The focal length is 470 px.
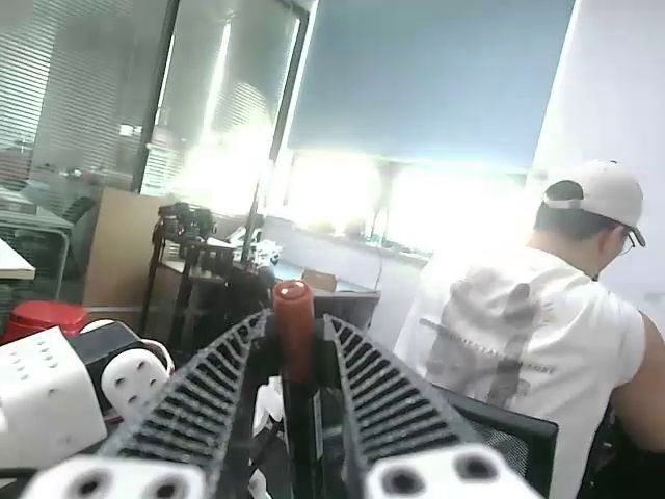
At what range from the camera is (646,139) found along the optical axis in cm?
187.4

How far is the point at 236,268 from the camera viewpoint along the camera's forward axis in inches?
81.84

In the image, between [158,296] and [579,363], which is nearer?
[579,363]

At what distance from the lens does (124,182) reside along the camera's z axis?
8.538ft

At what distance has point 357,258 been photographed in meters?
2.684

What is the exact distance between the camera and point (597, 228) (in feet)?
2.703

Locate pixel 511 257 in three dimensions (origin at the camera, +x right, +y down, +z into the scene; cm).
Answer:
(31.6, 2.5, 81.1)

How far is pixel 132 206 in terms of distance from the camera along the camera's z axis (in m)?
2.398

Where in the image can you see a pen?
(295, 312)

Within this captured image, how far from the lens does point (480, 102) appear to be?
2.331 meters

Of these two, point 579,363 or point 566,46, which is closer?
point 579,363

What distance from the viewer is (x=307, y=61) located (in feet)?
10.031

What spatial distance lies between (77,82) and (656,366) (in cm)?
261.9

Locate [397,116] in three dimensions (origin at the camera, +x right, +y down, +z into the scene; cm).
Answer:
(38.9, -69.5, 261.3)

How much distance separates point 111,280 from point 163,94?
1086mm

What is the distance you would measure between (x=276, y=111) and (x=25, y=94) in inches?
57.08

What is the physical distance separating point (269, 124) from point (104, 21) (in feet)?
3.620
